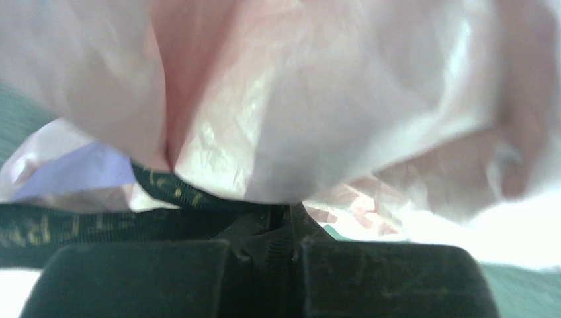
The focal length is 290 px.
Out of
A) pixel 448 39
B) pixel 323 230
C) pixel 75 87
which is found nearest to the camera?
pixel 323 230

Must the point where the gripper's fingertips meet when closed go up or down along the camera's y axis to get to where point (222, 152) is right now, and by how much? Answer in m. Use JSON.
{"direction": "up", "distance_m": 0.022}

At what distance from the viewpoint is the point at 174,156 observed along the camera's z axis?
13.4 cm

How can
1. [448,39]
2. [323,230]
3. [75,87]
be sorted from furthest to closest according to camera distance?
[75,87] → [448,39] → [323,230]

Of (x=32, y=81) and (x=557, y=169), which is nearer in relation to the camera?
(x=557, y=169)

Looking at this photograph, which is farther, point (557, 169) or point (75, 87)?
point (75, 87)

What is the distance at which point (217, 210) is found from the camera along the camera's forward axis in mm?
133

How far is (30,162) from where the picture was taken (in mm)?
168

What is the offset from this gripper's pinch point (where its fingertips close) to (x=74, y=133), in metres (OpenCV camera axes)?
(-0.117, -0.034, 0.015)

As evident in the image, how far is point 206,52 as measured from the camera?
131 mm

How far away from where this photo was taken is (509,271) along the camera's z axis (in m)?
0.170

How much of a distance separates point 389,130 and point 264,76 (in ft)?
0.207

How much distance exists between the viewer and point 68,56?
0.143 metres

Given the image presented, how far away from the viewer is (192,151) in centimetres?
13.0

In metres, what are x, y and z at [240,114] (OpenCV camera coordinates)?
(-0.018, -0.021, 0.128)

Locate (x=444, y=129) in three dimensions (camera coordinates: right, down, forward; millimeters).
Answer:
(78, -15, 136)

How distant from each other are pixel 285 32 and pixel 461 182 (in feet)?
0.364

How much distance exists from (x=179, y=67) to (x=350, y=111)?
3.29 inches

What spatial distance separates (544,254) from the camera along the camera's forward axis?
14.4 cm

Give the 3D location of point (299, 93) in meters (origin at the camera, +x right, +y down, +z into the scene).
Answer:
(0.009, -0.030, 0.128)

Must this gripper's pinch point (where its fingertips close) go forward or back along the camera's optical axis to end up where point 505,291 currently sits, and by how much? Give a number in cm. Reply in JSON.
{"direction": "forward", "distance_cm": 2.7}

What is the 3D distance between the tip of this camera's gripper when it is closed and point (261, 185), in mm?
19

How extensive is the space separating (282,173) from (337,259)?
0.332 ft

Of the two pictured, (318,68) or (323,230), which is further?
(318,68)

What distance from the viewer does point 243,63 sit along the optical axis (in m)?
0.125

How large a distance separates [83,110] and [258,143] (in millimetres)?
98

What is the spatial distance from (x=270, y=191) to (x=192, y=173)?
0.037 meters
